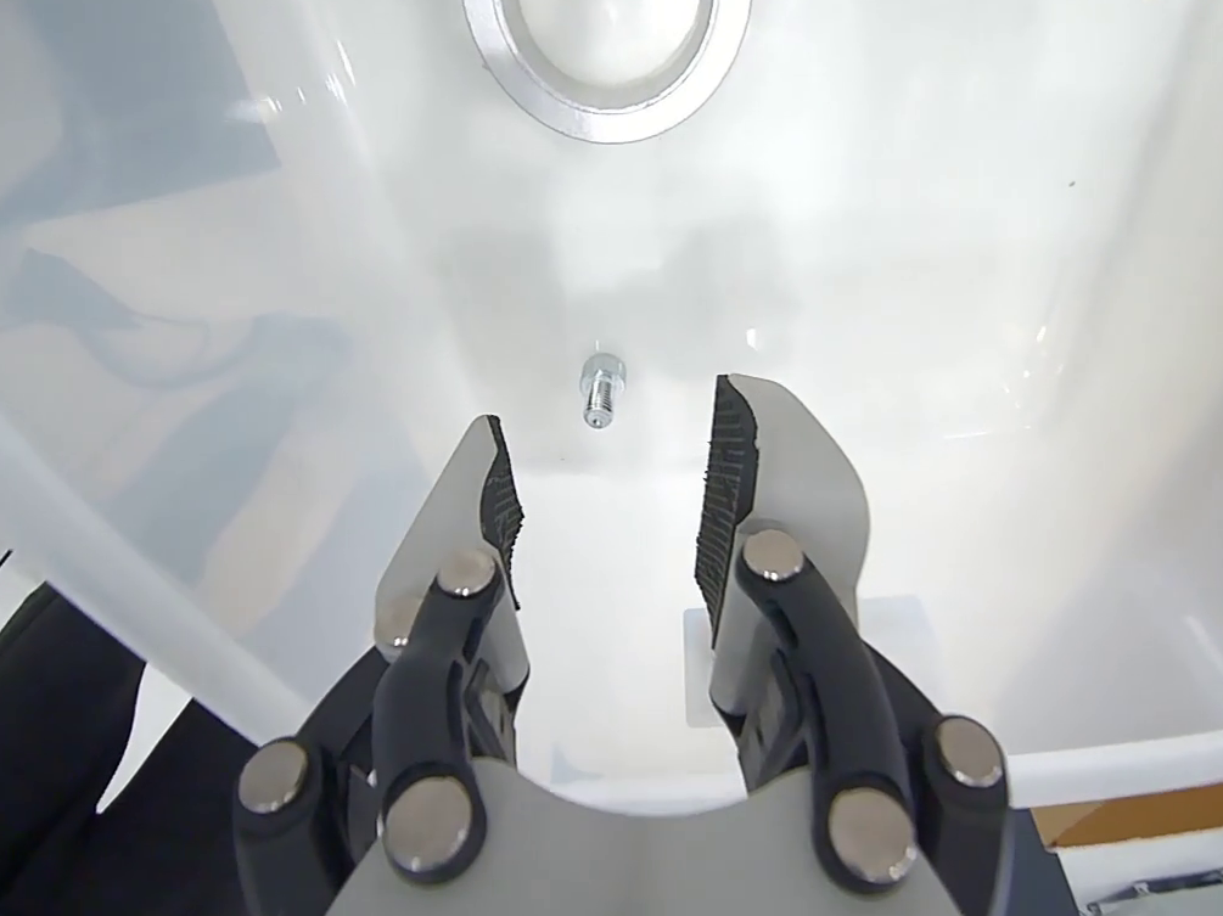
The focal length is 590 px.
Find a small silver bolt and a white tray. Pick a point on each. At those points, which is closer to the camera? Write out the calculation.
Small silver bolt: pixel (599, 393), depth ≈ 16.0 cm
White tray: pixel (1122, 208), depth ≈ 13.4 cm
Comparison: 13.4 < 16.0
Closer: white tray
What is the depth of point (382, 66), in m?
0.12
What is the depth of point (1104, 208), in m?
0.13
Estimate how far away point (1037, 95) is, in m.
0.12
